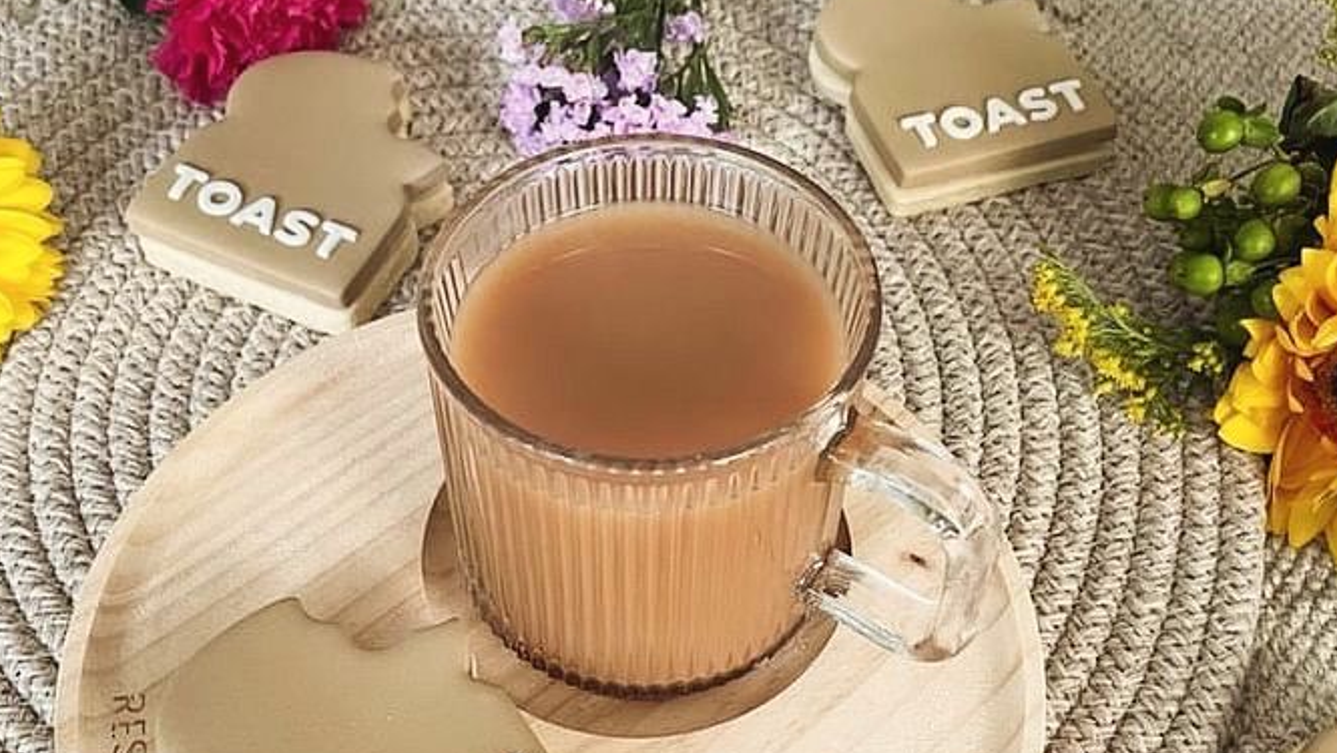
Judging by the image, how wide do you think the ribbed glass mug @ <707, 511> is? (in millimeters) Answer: 102 millimeters
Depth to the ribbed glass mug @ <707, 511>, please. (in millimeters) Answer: 523 millimeters
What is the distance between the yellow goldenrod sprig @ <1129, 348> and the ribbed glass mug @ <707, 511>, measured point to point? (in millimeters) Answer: 161 millimeters
